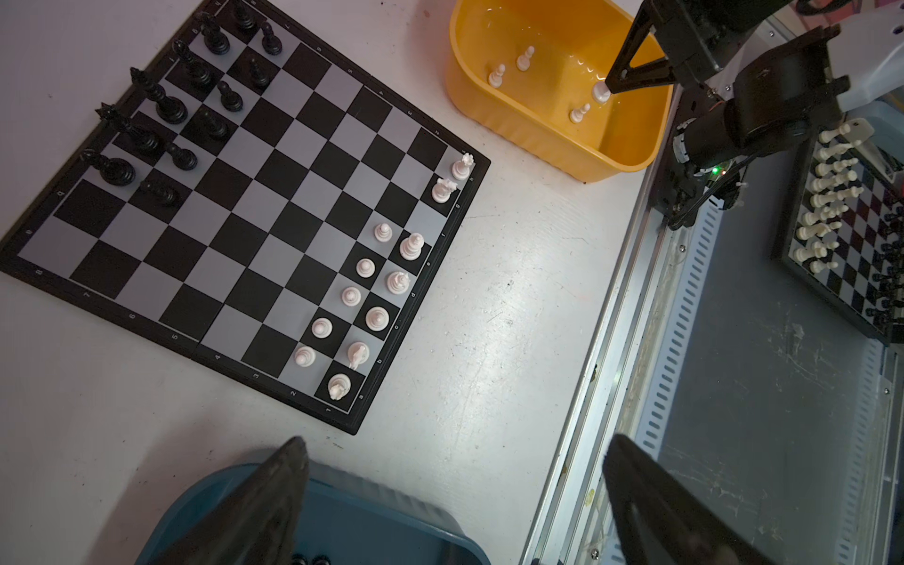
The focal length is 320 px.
In terms of the image's left and right, which way does the yellow tray @ (576, 32) go to reach the black-and-grey checked chessboard @ (218, 273)?
left
Moving forward 300mm, would the gripper's fingertips go farther than the yellow tray @ (576, 32)?
No
Moving 120mm along the pointing direction, do the gripper's fingertips overshoot the black-and-grey checked chessboard @ (218, 273)?
No
